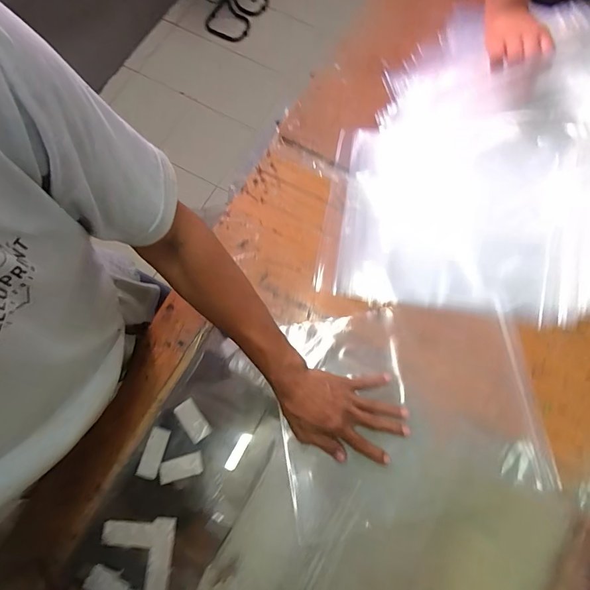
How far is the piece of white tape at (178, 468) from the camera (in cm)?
52.5
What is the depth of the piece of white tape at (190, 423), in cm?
54.3
